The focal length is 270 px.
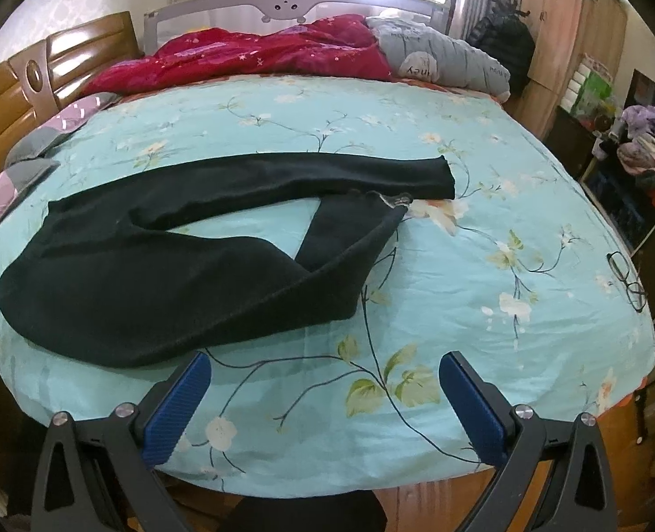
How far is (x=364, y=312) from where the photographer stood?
0.236 metres

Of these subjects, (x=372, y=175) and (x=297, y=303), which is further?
(x=372, y=175)

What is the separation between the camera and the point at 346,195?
1.097ft

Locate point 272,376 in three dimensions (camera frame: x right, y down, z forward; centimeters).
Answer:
(-4.4, 8.8, 20.2)

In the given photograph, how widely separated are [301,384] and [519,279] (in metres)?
0.274

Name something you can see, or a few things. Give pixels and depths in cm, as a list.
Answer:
- pants [159,270]: 24.0 cm
- grey duvet [450,58]: 82.9 cm

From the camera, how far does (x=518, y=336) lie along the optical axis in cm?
22.4

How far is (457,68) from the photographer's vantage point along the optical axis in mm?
858

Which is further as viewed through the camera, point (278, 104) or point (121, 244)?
point (278, 104)

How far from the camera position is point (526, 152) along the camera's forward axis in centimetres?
53.7

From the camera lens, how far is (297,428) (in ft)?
0.593

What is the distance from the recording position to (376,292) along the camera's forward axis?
0.250m

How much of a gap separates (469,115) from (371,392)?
2.787 feet

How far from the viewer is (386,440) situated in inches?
6.91

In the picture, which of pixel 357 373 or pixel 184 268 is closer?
pixel 357 373

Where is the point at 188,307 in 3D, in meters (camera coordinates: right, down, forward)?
(-0.123, 0.036, 0.217)

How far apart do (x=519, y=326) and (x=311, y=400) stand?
0.731 ft

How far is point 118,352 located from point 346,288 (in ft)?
0.733
